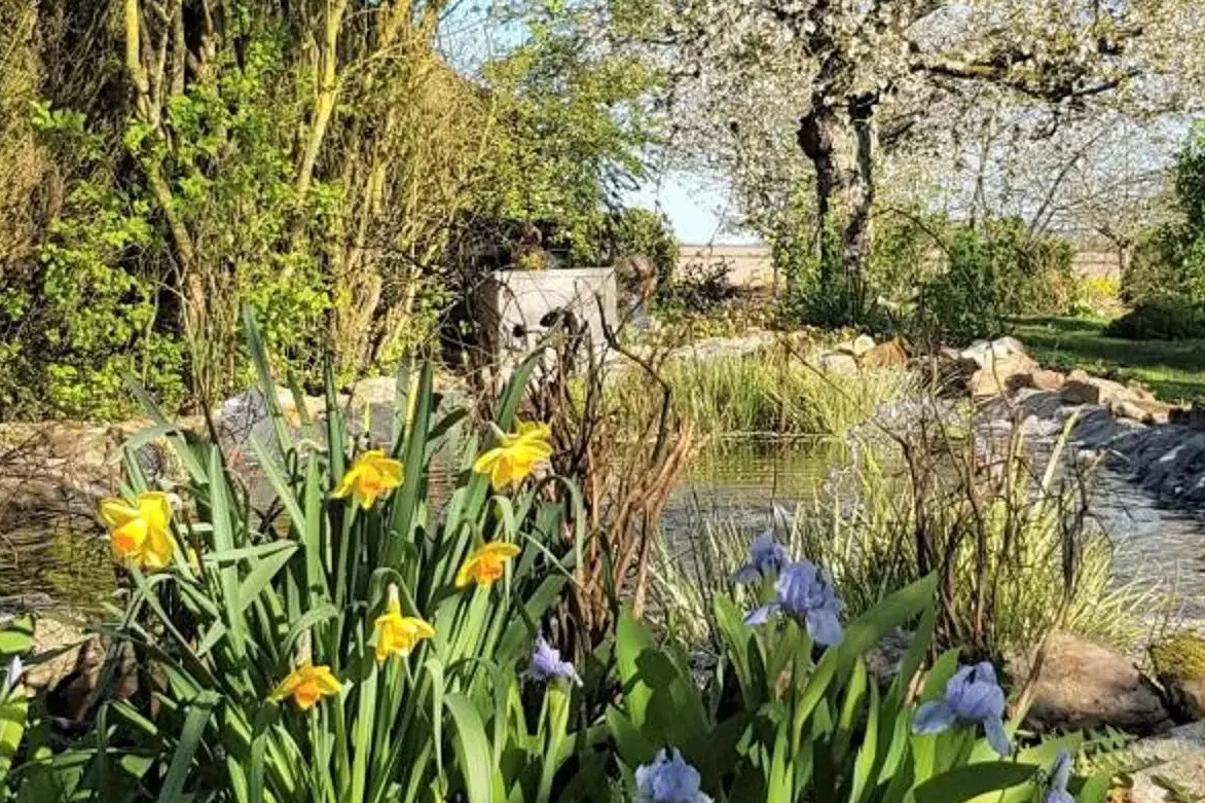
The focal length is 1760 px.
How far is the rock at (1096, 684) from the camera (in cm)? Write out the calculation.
Edge pixels: (1021, 704), (1166, 704)
Actual size ≈ 26.5 cm
Apparent size = 1166 - 1021 = 145 px
Distance from the camera = focal length · actual size / apparent size = 1760 · 26.5 / 145 = 321.7 cm
